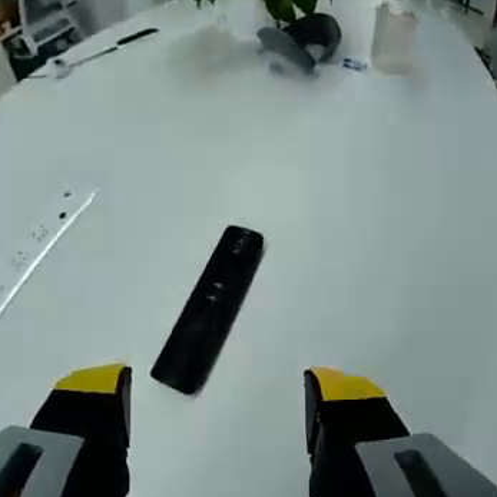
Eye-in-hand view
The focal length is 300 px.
1. To put the long black remote control at (209, 308) on the opposite side of the white power strip at (27, 268) in the camera's view, should it be moved right or left?
1. right 2. left
2
2. Seen from the reverse side of a transparent slide of this photo, which side of the white power strip at (27, 268) is the long black remote control at (209, 308) on: left or right?
1. right 2. left
2
